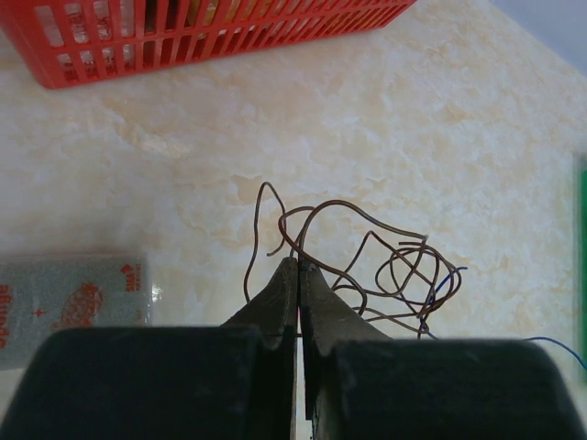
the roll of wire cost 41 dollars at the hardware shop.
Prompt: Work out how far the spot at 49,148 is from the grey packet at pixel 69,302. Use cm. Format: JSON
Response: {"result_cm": 12.2}

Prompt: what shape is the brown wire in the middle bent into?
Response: it's a messy tangle of loops and curves.

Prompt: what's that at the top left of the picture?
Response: it's a red plastic basket with slotted sides.

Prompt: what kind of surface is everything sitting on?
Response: a pale, mottled cream surface

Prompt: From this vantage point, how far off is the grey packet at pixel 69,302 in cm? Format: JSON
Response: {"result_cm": 23.4}

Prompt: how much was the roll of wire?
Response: 41 dollars

